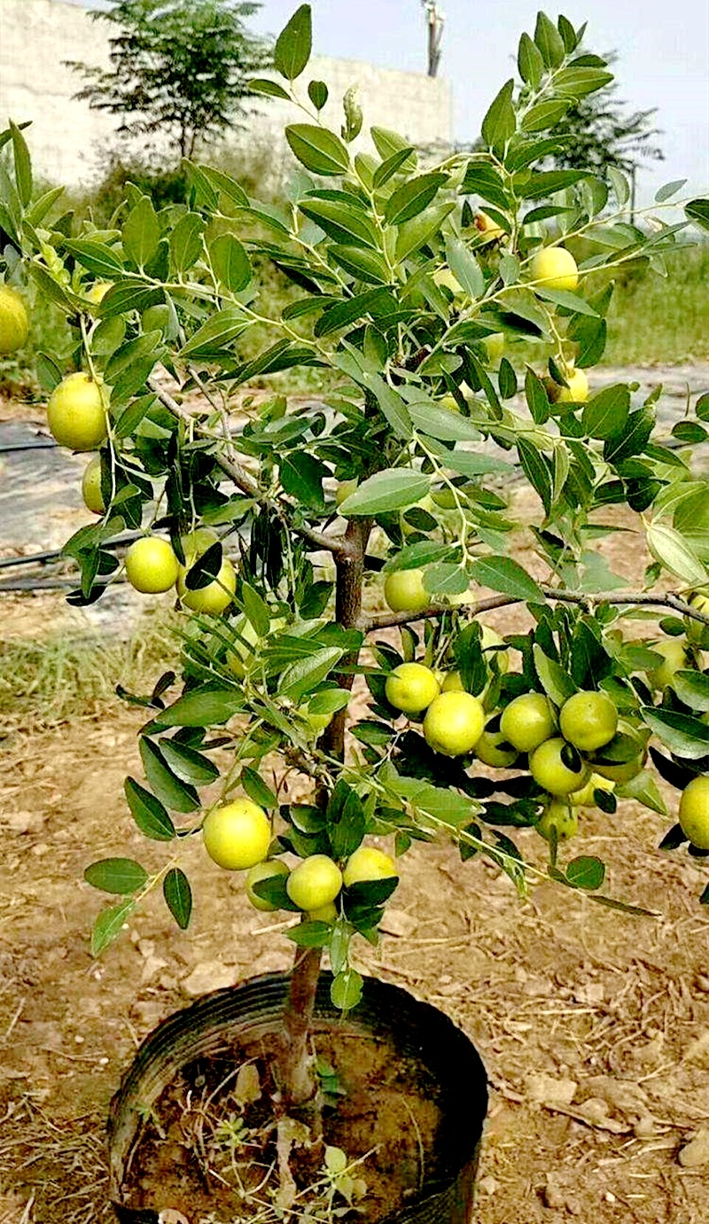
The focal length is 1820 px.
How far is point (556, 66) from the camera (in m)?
1.060
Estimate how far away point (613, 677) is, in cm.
97.3
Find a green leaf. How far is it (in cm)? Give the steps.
Position in the image: (385, 492)
Endpoints: (339, 510), (430, 478)
Apparent size = sqrt((430 - 339)**2 + (510 - 478)**2) = 96 px
Real size ~ 4.8 cm
Distance = focal length * real size / apparent size = 1820 * 4.8 / 96 = 91.0 cm
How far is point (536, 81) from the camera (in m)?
1.058
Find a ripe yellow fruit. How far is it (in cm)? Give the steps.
Position in the image: (77, 413)
Endpoints: (73, 375), (82, 449)
Apparent size = sqrt((82 - 73)**2 + (449 - 375)**2) = 75 px
Real size ~ 3.9 cm
Distance = focal length * real size / apparent size = 1820 * 3.9 / 75 = 94.6 cm
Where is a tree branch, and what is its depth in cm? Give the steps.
Position in the image: (251, 486)
Endpoints: (148, 385), (337, 557)
Apparent size = sqrt((337 - 148)**2 + (557 - 385)**2) = 256 px
Real size ~ 14.6 cm
Distance = focal length * real size / apparent size = 1820 * 14.6 / 256 = 103.8 cm
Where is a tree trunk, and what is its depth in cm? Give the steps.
Position in the image: (332, 744)
Endpoints: (288, 1107), (356, 519)
Apparent size = sqrt((356 - 288)**2 + (1107 - 519)**2) = 592 px
Real size ~ 40.6 cm
Distance = focal length * real size / apparent size = 1820 * 40.6 / 592 = 124.8 cm
